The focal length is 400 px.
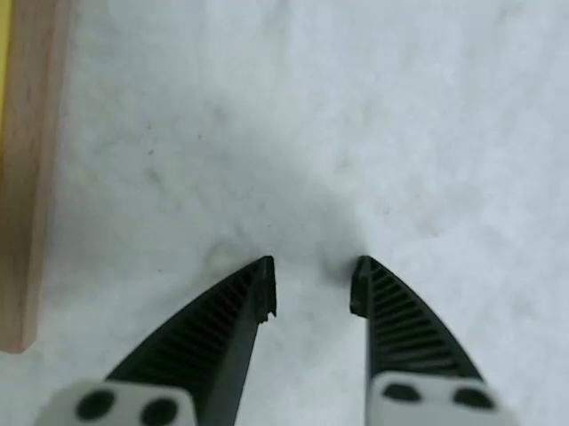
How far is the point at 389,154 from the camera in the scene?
0.118 meters

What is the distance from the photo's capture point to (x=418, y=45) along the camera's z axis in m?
0.109

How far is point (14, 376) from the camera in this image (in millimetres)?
136

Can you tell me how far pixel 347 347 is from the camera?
0.138 m

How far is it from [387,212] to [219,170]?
0.172 feet

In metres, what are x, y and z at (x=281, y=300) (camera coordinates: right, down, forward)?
(-0.003, 0.029, 0.131)

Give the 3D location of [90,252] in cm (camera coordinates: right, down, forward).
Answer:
(-6.1, 1.2, 12.3)

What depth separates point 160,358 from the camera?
8.6 centimetres

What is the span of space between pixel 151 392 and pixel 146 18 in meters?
0.091

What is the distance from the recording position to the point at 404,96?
0.113 meters

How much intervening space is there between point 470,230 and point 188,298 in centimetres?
9.1

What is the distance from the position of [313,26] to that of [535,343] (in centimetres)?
12.8

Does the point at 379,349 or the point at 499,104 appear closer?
the point at 379,349

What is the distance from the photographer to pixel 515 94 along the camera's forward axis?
11.4cm

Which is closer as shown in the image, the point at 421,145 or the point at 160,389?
the point at 160,389

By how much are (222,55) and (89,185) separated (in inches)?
2.13

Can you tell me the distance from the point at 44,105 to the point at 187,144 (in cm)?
3.6

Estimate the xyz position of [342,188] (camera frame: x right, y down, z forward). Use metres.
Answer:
(0.016, -0.008, 0.121)

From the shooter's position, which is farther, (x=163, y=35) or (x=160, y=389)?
(x=163, y=35)

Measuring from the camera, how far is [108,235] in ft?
0.398

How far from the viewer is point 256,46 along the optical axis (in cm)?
10.9
